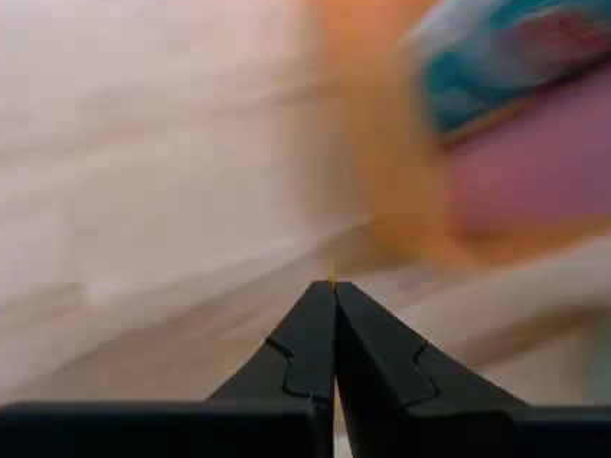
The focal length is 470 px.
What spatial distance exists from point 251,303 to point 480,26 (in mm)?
142

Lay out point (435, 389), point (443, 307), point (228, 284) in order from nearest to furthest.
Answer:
point (435, 389) → point (228, 284) → point (443, 307)

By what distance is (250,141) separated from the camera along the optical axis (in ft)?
0.70

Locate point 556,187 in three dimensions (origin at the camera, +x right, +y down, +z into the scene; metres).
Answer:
(0.090, -0.015, 0.170)

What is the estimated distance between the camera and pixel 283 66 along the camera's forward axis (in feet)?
0.73

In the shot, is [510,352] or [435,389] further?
[510,352]

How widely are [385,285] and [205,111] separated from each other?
0.12 m

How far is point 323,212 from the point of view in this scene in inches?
8.77

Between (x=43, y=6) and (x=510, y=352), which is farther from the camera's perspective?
(x=510, y=352)

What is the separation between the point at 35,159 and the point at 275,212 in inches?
4.10

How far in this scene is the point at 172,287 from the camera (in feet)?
0.65

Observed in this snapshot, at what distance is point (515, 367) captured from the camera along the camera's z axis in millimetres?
247

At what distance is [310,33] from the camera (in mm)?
229

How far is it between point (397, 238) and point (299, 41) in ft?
0.35

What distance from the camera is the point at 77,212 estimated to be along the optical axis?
7.46 inches

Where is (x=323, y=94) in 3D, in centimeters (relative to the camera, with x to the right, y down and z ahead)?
(0.9, -6.6, 22.8)

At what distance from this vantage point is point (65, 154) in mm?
190

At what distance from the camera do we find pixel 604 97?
14.9 cm

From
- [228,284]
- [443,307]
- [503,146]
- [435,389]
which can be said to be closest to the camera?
[435,389]

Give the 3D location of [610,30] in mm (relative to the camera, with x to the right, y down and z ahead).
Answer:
(93, -61, 144)

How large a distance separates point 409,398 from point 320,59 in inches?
7.89

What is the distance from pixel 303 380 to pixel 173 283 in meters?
0.15
